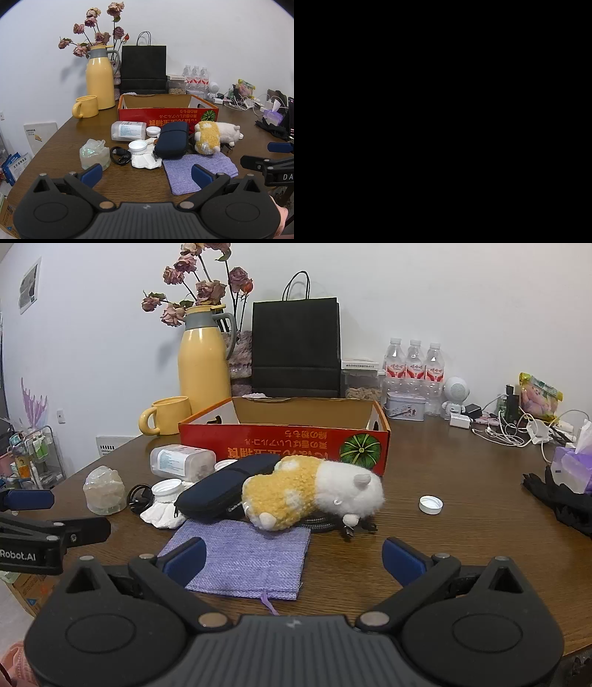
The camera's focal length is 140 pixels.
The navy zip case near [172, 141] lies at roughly 0.28m from the camera.
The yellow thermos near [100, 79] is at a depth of 0.55m.
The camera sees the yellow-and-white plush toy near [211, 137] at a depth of 0.26m.
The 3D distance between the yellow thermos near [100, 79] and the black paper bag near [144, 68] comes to 0.27m.
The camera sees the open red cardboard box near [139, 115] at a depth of 0.38m.
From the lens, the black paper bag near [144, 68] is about 0.69m away.
